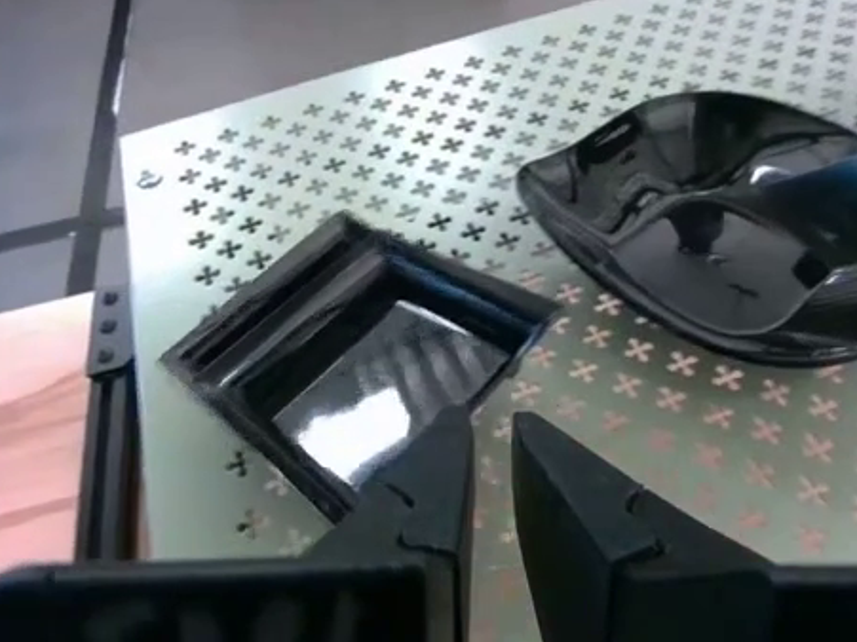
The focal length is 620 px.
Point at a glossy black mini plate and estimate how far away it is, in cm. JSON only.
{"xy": [745, 217], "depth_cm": 15.4}
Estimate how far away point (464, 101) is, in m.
0.224
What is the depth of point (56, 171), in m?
1.862
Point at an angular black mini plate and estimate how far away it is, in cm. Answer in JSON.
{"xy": [369, 335], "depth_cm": 16.5}
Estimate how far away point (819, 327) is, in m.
0.133
